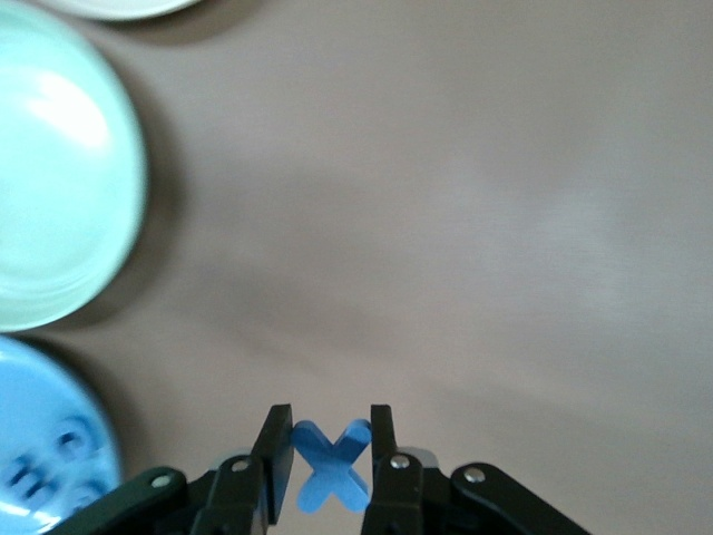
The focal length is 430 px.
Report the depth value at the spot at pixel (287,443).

5.8 in

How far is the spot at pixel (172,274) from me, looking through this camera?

11.2 in

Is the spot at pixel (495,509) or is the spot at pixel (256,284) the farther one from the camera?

the spot at pixel (256,284)

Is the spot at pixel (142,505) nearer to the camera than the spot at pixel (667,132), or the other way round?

the spot at pixel (142,505)

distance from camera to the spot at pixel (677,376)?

10.6 in

